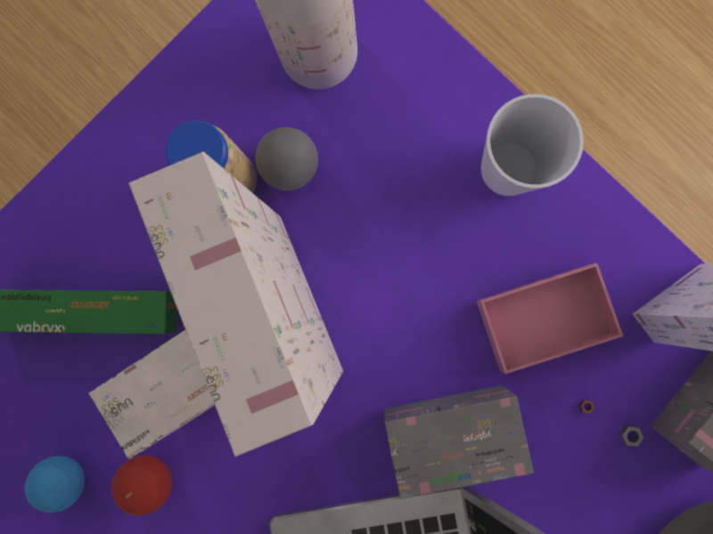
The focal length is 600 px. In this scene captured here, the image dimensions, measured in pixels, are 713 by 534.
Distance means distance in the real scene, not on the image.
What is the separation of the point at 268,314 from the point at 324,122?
0.361 m

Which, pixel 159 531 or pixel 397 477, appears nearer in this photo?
pixel 397 477

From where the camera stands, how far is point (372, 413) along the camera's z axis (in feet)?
2.163

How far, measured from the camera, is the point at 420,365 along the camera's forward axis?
660 mm

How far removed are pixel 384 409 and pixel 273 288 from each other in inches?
10.80

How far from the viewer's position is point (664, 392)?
0.647m

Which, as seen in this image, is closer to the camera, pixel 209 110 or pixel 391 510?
pixel 391 510

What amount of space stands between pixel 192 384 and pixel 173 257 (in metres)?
0.172

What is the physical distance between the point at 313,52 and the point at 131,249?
30.0 cm

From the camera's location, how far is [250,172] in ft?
2.104

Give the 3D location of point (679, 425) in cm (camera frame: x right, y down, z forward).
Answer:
(32.0, 15.8, 59.8)

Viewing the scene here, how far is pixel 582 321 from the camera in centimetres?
65.3

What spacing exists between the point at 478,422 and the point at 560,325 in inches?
6.06

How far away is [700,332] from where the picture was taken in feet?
1.749

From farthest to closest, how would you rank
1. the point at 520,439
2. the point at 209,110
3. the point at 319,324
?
the point at 209,110 > the point at 319,324 > the point at 520,439

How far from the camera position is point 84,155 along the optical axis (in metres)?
0.690

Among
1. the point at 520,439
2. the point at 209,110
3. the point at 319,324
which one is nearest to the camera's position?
the point at 520,439

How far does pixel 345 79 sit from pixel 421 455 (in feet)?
1.355

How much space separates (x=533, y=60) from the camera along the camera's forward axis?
1.542 metres

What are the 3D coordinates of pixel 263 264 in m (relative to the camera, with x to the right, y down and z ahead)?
(-0.067, -0.002, 0.433)

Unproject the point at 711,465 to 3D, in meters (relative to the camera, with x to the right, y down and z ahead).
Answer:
(0.340, 0.190, 0.579)

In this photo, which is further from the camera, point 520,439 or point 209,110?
point 209,110

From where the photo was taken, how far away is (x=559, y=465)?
648 mm
